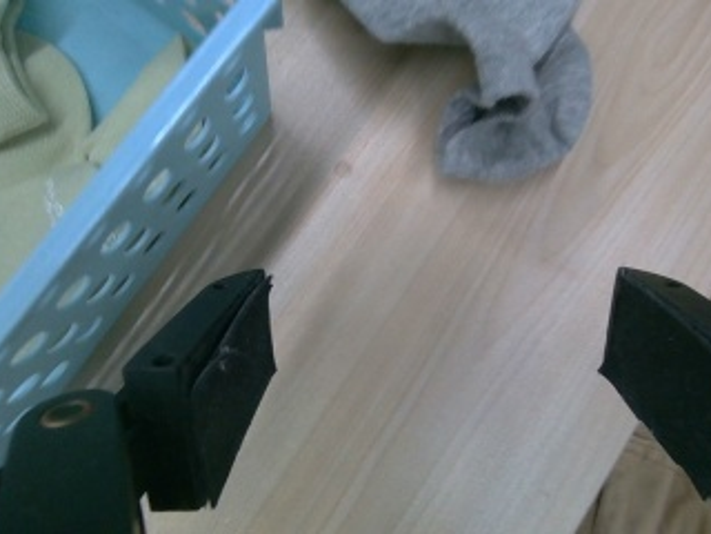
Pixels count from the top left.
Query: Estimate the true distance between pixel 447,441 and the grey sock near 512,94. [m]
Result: Best guess: 0.123 metres.
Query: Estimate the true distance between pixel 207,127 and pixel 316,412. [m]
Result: Best guess: 0.102 metres.
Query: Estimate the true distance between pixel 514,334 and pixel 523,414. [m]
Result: Best guess: 0.031 metres.
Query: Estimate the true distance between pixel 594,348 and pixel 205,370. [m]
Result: Best guess: 0.160 metres.
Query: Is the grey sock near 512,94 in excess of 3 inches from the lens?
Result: Yes.
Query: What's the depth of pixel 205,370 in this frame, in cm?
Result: Its depth is about 7.2 centimetres.
